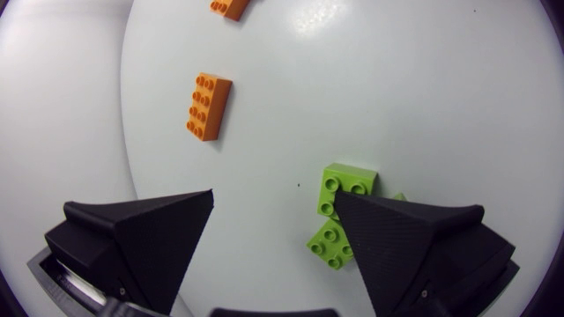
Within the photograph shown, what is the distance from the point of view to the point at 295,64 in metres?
0.14

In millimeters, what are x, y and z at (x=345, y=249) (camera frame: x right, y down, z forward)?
(48, 69, 111)

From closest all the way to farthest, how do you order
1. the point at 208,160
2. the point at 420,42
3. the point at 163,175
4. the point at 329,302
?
the point at 420,42 < the point at 329,302 < the point at 208,160 < the point at 163,175

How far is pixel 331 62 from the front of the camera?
12.6cm

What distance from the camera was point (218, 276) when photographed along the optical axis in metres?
0.24

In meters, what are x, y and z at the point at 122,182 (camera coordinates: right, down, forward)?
(-0.436, 0.113, 0.452)

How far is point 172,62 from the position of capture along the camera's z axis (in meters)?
0.26

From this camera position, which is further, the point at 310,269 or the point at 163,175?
the point at 163,175

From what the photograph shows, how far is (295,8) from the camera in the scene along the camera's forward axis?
0.14 metres

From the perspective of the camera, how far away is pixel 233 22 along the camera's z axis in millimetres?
176

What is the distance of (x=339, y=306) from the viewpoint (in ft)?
0.43

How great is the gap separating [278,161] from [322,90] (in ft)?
0.21

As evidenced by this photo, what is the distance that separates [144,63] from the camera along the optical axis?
0.34m

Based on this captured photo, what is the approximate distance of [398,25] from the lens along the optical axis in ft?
0.31

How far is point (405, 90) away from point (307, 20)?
0.291ft

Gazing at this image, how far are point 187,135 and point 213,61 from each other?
99 millimetres

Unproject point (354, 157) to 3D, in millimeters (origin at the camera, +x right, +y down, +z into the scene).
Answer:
(54, 9, 123)

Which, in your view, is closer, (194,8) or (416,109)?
(416,109)

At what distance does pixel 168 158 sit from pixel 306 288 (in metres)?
0.26

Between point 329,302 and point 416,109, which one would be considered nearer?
point 416,109

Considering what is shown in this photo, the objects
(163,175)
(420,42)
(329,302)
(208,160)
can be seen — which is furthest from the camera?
(163,175)

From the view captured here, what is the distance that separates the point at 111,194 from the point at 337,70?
0.60 m

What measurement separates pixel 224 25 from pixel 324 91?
13.8cm
